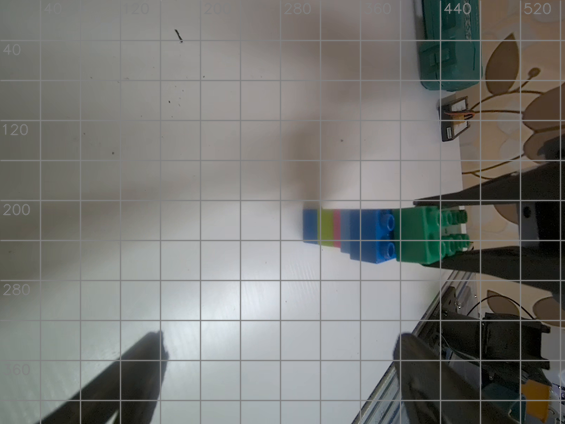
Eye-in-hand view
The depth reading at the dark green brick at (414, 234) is 15.1 centimeters.
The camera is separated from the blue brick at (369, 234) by 16.4 centimeters.
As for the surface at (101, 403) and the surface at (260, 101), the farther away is the surface at (260, 101).
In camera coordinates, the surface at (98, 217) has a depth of 13.2 centimeters.
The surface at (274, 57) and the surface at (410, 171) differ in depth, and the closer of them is the surface at (274, 57).
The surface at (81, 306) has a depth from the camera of 12.8 centimeters.
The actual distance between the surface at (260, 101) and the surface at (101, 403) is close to 19.7 centimeters.
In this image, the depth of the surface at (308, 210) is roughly 23.3 centimeters.
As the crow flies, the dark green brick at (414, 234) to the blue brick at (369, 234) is 2.7 centimeters.
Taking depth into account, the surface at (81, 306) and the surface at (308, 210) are 17.8 centimeters apart.
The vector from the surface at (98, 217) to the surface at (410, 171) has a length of 41.6 centimeters.
